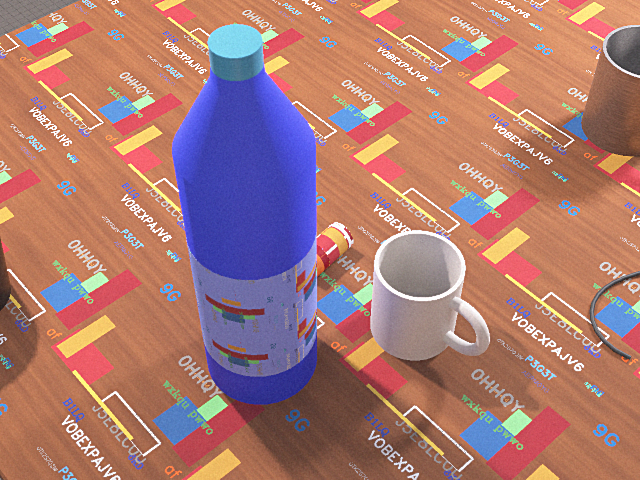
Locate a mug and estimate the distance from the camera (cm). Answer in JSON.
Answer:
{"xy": [421, 318], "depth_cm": 70.0}

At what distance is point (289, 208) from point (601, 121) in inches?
17.29

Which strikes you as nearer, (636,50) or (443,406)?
(443,406)

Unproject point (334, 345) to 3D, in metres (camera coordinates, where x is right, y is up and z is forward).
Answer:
(0.012, -0.085, 0.753)

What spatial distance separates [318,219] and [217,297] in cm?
23.6

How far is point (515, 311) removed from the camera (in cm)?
77.5

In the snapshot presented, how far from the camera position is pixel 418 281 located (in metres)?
0.771

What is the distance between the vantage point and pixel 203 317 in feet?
2.180

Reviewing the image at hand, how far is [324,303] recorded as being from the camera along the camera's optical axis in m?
0.780

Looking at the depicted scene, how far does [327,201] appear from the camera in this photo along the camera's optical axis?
2.810 ft

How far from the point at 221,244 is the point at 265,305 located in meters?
0.066

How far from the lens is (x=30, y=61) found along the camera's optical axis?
3.247 ft

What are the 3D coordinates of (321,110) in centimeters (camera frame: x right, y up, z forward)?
(0.2, 13.1, 93.8)

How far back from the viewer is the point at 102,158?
2.932 feet

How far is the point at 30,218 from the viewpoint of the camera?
0.843 metres

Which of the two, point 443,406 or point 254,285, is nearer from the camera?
point 254,285

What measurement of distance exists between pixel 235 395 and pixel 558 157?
398 mm

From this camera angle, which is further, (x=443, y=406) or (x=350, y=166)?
(x=350, y=166)
